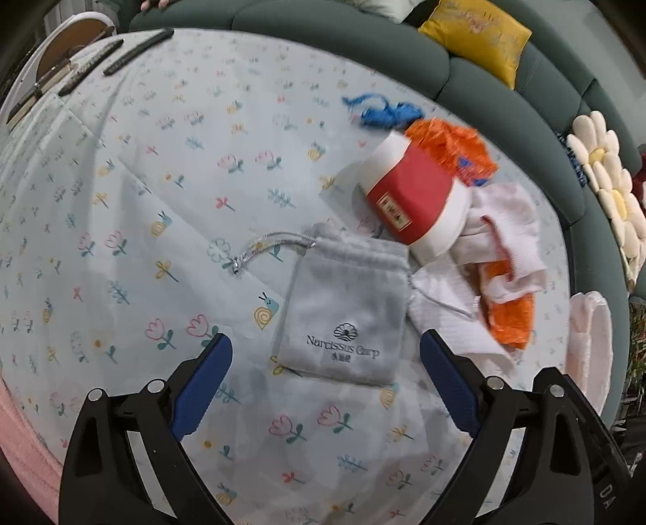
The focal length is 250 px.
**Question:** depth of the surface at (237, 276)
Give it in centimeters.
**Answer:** 15.1

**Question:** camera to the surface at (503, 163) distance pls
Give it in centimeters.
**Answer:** 27.7

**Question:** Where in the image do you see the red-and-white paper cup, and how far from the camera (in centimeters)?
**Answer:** (412, 194), 16.0 cm

